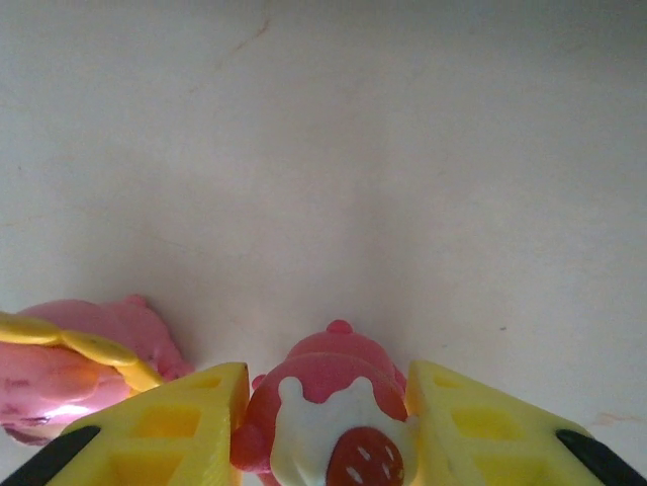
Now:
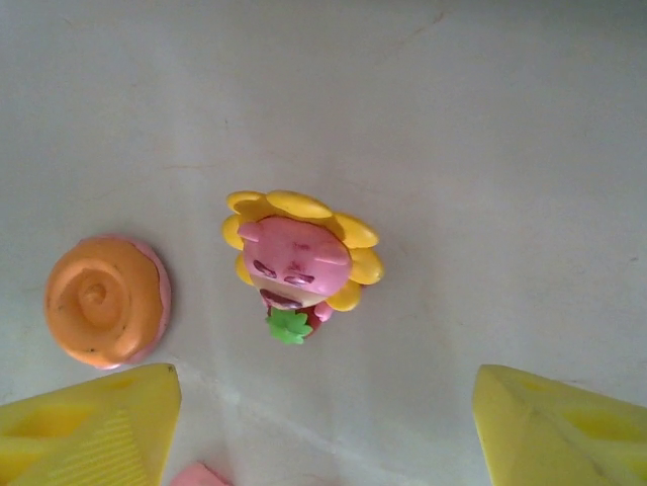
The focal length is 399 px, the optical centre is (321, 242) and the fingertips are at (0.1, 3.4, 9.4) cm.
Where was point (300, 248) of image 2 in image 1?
[16, 386]
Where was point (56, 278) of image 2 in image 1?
out of view
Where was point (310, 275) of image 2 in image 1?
[40, 417]
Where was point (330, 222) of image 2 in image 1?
[61, 343]
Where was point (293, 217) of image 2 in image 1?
[10, 342]
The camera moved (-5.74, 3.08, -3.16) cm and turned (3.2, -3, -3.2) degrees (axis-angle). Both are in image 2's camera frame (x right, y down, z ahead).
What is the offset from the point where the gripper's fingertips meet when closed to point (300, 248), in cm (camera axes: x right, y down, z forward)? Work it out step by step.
In image 1: (16, 386)
Lens distortion: small
With the camera's turn undone = (16, 386) rotated by (-3.2, 3, 3.2) degrees = (34, 389)
Parallax in x = 34 - 300 = -266 px
Pixels from centre = 34 - 321 = -287 px
Depth = (focal length * move right - pixels from centre * move ahead) / parallax = (399 * (-5.74) - (-287) * (-3.16)) / (-266) = (-2290.26 - 906.92) / (-266) = -3197.18 / (-266) = 12.0 cm
Right of the camera = (x - centre x) * depth / focal length = (300 - 321) * 12.0 / 399 = -0.6 cm
Down from the camera = (y - centre y) * depth / focal length = (248 - 242) * 12.0 / 399 = 0.2 cm
From the fingertips = (right, down, depth) - fingertips = (-0.6, 0.2, 12.0) - (0.1, 3.4, 9.4) = (-0.7, -3.2, 2.6) cm
Between the fingers? no
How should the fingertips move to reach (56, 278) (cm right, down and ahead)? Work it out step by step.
In image 1: out of view, so can't triangulate
Depth: about 17.7 cm
Right of the camera = (x - centre x) * depth / focal length = (56 - 321) * 17.7 / 399 = -11.8 cm
Down from the camera = (y - centre y) * depth / focal length = (278 - 242) * 17.7 / 399 = 1.6 cm
From the fingertips = (right, down, depth) - fingertips = (-11.8, 1.6, 17.7) - (0.1, 3.4, 9.4) = (-11.9, -1.8, 8.3) cm
Between the fingers? no
